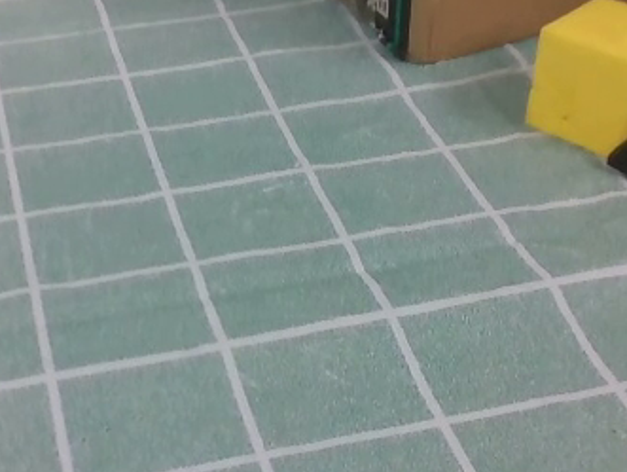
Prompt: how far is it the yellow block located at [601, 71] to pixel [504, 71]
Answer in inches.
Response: 2.6 inches.

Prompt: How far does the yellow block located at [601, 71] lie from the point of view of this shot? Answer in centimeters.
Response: 39.7 centimeters.

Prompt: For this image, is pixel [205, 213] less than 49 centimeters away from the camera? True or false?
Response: True.

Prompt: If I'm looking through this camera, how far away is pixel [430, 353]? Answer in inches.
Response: 12.8 inches.

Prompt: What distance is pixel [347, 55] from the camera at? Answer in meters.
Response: 0.472 meters.

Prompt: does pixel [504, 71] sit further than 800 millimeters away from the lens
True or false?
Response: False.

